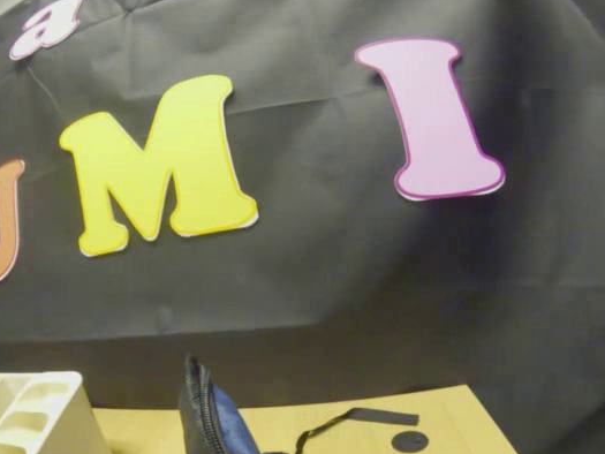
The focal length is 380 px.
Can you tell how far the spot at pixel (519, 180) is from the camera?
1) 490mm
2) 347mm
1)
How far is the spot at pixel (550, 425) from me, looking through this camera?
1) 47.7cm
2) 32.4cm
1)
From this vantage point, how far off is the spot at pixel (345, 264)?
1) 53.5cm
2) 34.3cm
1)
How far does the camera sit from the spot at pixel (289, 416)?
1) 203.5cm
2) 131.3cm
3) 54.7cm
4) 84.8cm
3)
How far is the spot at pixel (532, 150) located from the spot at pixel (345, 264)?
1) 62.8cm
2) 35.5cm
2)
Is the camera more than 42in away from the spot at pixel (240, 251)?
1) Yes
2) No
2)
